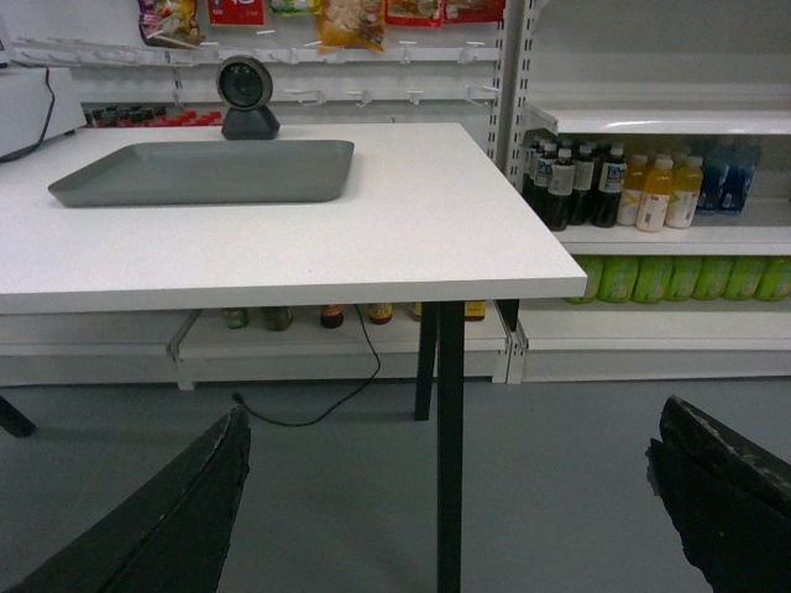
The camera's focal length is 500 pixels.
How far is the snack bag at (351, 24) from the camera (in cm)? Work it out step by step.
Actual size ≈ 17.4 cm
Endpoints: (318, 23), (383, 25)
Size in pixels = √((383 - 318)² + (25 - 23)²) = 65 px
Depth = focal length · actual size / size in pixels = 500 · 17.4 / 65 = 133.8 cm
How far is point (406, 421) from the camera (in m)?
1.33
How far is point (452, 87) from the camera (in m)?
1.41
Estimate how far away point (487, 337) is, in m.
1.35
